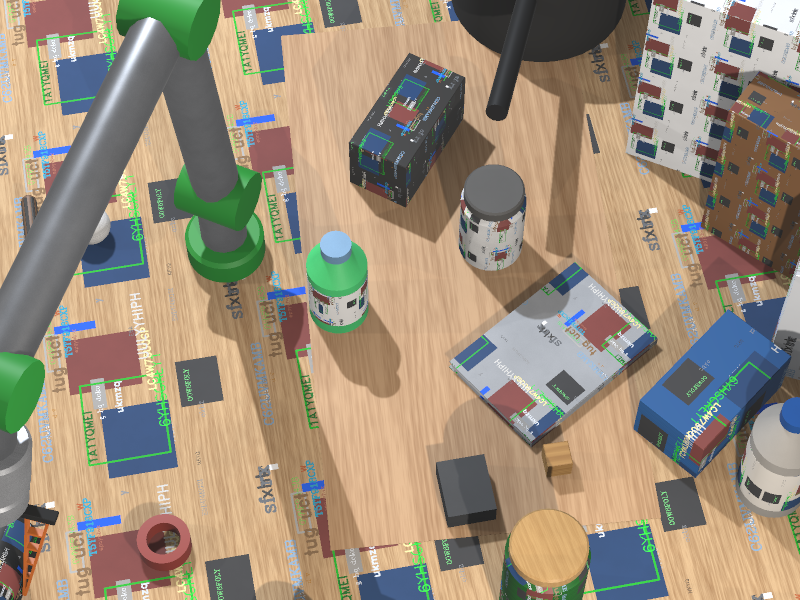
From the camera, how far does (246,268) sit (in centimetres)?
202.4

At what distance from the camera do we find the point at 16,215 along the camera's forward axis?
207.8cm

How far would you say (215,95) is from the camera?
1779mm

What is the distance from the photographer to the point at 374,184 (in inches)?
81.74

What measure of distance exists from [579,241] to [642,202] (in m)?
0.083

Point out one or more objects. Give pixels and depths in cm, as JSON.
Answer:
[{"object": "jar", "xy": [492, 217], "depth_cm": 195.6}, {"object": "bottle", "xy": [337, 283], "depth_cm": 193.2}]

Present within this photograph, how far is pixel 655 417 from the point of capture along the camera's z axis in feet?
6.244

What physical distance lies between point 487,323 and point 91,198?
54.9cm

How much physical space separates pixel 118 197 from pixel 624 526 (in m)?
0.625

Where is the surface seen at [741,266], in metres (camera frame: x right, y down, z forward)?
(0.347, -0.034, 2.049)

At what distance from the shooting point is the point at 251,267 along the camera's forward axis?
2030 mm

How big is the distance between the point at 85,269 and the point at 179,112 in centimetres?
32.9

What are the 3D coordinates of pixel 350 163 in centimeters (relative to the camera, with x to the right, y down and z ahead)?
(-5.1, -14.0, 206.6)

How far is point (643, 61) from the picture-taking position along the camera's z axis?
197.7 centimetres

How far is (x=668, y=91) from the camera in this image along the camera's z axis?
2000mm

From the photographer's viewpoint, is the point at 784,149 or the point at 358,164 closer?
the point at 784,149

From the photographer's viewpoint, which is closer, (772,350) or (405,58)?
(772,350)
